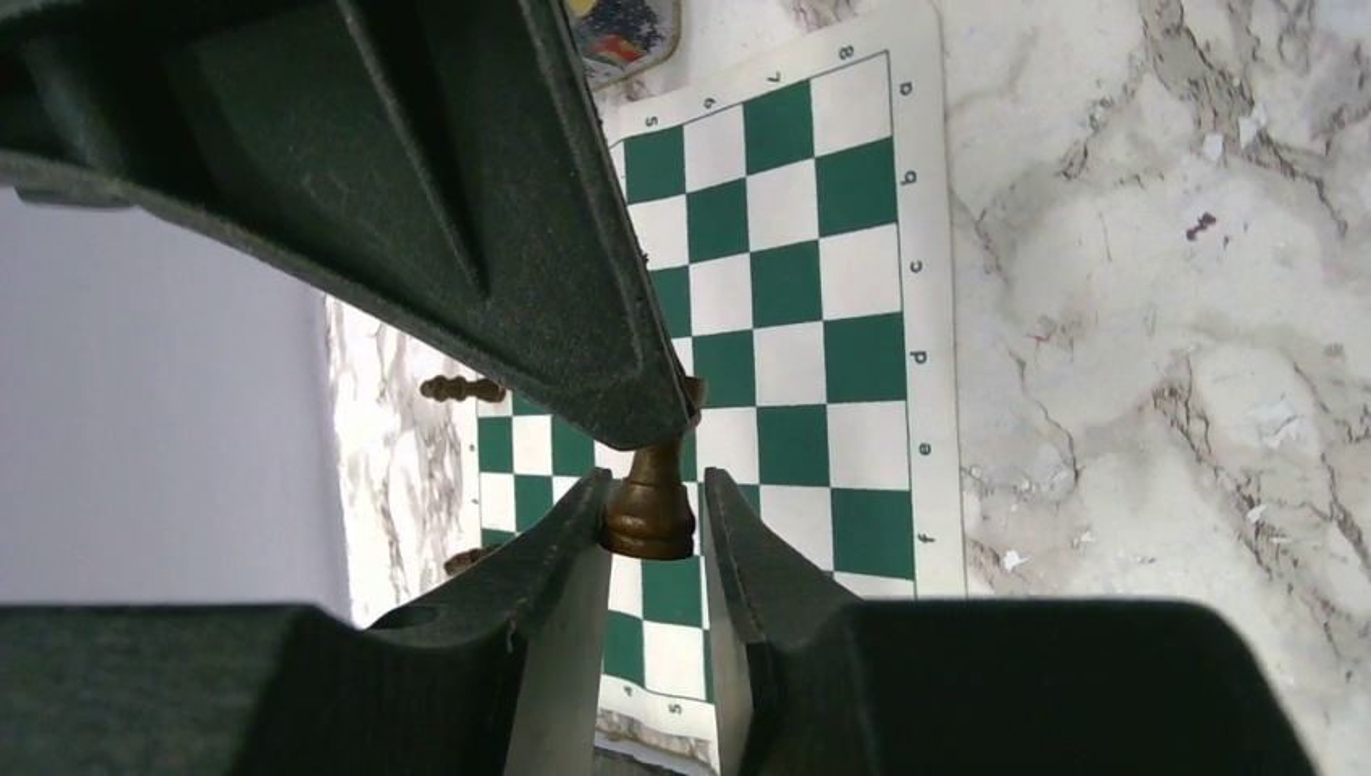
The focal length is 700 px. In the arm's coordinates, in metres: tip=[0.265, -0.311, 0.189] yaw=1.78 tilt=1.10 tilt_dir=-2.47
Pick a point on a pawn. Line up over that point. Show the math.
Pawn: at (649, 521)
Where the gripper would land: (948, 460)
Offset right in the image ≈ 0.020 m, ignoring height (the point only appears left of the landing spot because of the viewpoint)
Offset up in the image ≈ -0.004 m
Image right, in the arm's axes = (cos(yaw), sin(yaw)) = (cos(1.78), sin(1.78)) = (-0.208, 0.978)
Image up, in the arm's axes = (-sin(yaw), cos(yaw)) = (-0.978, -0.208)
Move = offset right · image right + offset up · image up = 0.020 · (-0.208, 0.978) + (-0.004) · (-0.978, -0.208) = (0.000, 0.020) m
Target = tip + move = (0.265, -0.311) + (0.000, 0.020) = (0.265, -0.291) m
Length of the move = √(0.000² + 0.020²) = 0.02000 m
Lined up already (within 0.02 m)? 0.02000 ≥ 0.02, so no
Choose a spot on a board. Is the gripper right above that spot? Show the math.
Board: at (783, 160)
Where the gripper would land: (948, 460)
Offset right in the image ≈ -0.072 m
Offset up in the image ≈ 0.138 m
Image right, in the arm's axes = (cos(yaw), sin(yaw)) = (cos(1.78), sin(1.78)) = (-0.208, 0.978)
Image up, in the arm's axes = (-sin(yaw), cos(yaw)) = (-0.978, -0.208)
Move = offset right · image right + offset up · image up = -0.072 · (-0.208, 0.978) + 0.138 · (-0.978, -0.208) = (-0.120, -0.099) m
Target = tip + move = (0.265, -0.311) + (-0.120, -0.099) = (0.145, -0.410) m
Length of the move = √((-0.120)² + (-0.099)²) = 0.156 m
Lined up (within 0.02 m)? 0.156 ≥ 0.02, so no
